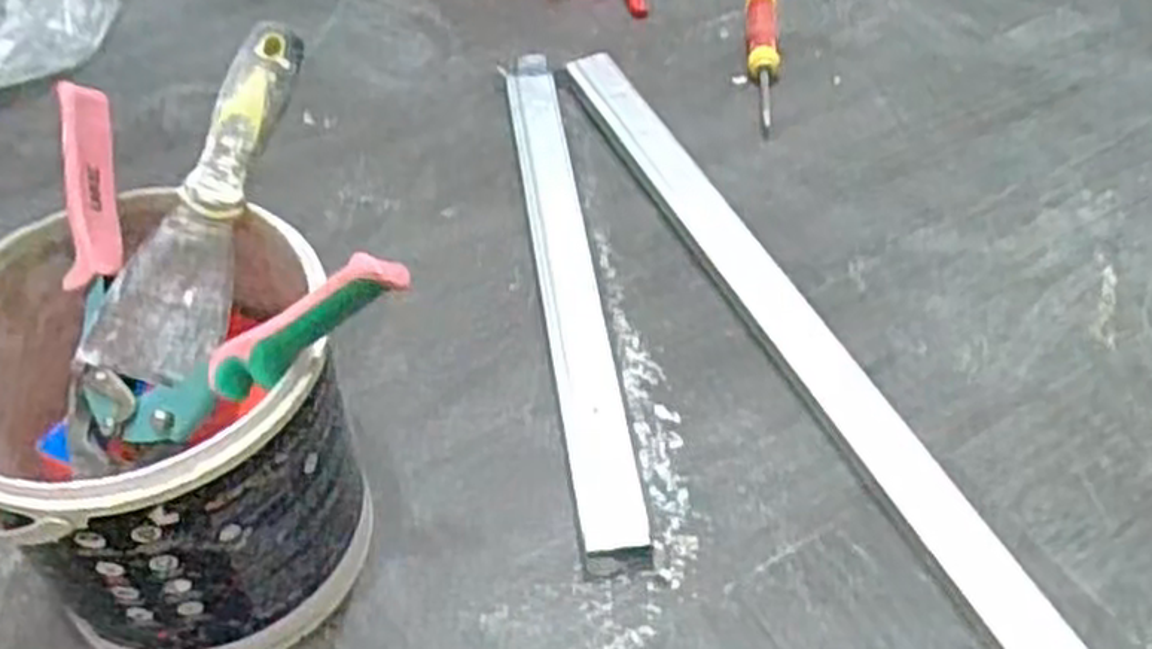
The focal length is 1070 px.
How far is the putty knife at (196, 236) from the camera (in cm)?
52.1
